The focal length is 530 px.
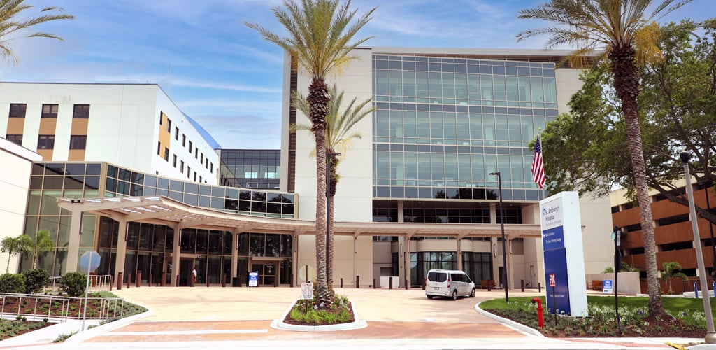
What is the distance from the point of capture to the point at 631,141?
1958cm

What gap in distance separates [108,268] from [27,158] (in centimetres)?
880

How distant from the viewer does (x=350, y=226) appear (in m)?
43.7

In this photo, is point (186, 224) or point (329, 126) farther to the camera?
point (186, 224)

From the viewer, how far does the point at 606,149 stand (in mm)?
25406

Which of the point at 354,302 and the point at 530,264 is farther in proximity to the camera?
the point at 530,264

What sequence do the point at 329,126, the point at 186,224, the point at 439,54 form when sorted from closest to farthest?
the point at 329,126 < the point at 186,224 < the point at 439,54

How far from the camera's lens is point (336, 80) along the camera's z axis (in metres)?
50.8

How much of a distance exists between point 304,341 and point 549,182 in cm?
2130

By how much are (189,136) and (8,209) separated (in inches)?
1006

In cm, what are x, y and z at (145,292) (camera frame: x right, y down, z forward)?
(-1142, 634, 2852)

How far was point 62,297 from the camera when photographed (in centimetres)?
1866

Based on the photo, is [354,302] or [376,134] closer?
[354,302]

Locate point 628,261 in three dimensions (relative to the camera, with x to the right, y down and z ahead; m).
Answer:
(30.17, 9.62, 59.00)

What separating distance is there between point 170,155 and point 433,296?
31072mm

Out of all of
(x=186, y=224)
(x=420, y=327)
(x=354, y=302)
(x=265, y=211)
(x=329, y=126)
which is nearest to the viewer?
(x=420, y=327)

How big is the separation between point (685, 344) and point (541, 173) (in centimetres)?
1017

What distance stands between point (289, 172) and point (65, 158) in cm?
1959

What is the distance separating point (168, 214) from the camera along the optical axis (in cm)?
3284

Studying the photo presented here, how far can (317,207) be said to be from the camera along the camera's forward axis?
2134 centimetres

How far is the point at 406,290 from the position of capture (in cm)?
4094

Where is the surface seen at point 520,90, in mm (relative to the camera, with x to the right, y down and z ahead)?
(16002, -8293, 52156)

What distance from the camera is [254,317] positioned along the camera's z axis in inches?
763
